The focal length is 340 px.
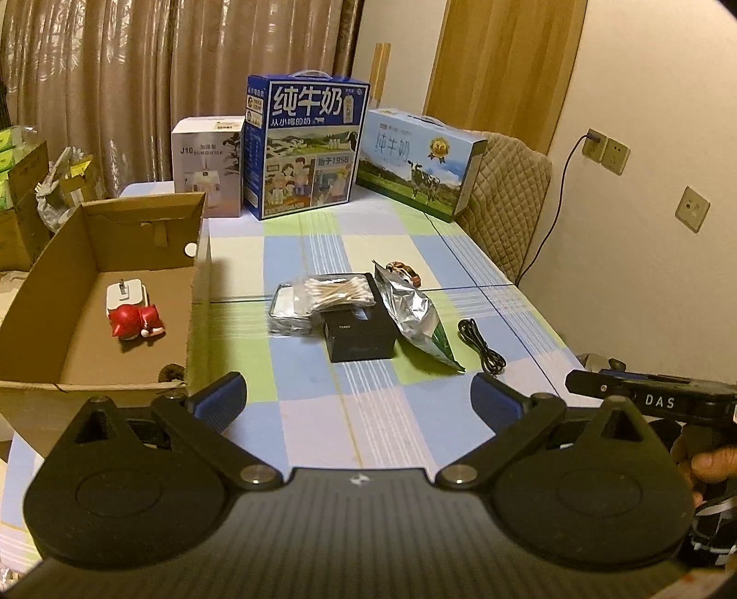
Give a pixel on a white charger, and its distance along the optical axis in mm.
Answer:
(125, 295), 389 mm

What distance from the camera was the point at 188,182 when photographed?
0.573 m

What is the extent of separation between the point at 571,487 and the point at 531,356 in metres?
0.481

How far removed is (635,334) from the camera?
0.747 m

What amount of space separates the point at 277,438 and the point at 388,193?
0.662 m

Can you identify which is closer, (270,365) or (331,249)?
(270,365)

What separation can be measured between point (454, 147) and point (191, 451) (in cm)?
74.9

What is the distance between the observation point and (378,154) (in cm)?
79.4

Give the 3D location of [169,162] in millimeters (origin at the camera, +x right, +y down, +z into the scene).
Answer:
(-928, -631, 1410)

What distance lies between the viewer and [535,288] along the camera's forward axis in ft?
3.700

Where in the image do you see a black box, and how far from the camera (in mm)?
(359,339), 402 mm

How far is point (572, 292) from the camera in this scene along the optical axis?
97.1 cm

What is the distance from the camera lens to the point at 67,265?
34.1 centimetres

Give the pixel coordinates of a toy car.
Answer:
(406, 272)

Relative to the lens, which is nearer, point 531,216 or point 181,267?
point 181,267

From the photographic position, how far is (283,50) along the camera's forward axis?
124.2 centimetres

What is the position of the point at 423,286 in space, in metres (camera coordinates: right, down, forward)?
(0.106, -0.009, 0.571)

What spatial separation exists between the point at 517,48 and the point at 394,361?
0.936m

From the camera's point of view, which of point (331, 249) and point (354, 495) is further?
point (331, 249)

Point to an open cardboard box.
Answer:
[198, 258]

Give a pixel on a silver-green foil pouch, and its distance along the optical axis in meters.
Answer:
(415,318), 0.435 meters

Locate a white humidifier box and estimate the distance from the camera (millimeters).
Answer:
(210, 166), 565 millimeters

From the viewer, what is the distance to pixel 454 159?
696 millimetres
